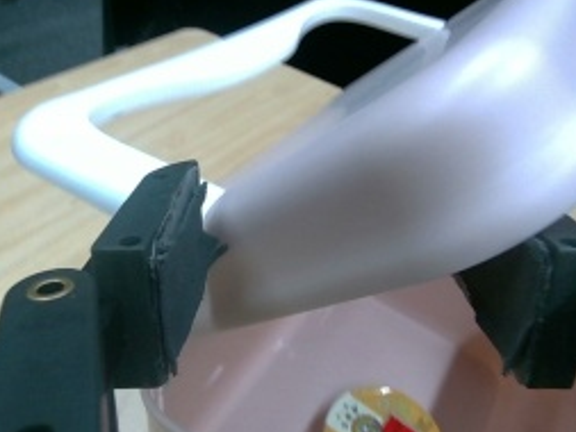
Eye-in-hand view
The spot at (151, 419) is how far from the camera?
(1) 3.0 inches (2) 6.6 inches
2
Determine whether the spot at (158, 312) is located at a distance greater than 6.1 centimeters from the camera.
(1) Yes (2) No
1
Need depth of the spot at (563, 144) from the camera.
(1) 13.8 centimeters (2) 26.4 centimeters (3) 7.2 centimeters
3
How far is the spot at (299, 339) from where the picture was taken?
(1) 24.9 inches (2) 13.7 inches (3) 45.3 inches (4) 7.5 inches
2
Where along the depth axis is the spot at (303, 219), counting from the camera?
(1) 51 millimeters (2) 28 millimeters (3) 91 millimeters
3
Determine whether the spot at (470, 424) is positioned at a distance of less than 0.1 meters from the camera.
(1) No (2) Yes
1
